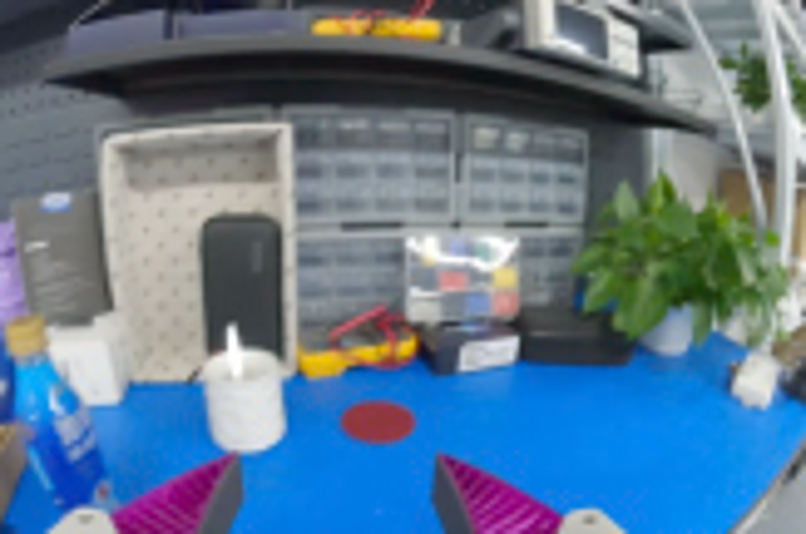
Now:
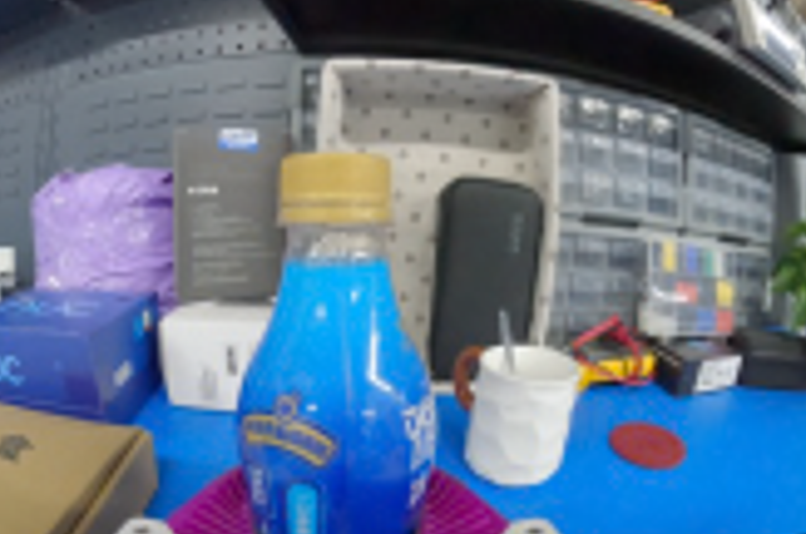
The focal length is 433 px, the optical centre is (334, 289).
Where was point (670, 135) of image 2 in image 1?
[440, 140]
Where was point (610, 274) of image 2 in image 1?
[377, 269]
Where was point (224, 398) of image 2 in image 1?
hidden
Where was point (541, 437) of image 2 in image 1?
[245, 420]
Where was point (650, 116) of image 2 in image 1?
[416, 125]
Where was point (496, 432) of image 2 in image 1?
[217, 415]
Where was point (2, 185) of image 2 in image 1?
out of view
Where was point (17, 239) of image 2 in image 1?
out of view
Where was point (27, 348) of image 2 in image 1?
out of view
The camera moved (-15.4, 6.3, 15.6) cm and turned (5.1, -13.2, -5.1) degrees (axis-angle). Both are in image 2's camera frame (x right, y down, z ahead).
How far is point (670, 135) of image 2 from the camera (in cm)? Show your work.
In image 1: (440, 140)
Lens distortion: too large to triangulate
Depth by eye: about 44.5 cm
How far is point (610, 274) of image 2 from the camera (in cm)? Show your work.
In image 1: (377, 269)
Lens distortion: too large to triangulate
Depth by eye: about 50.5 cm
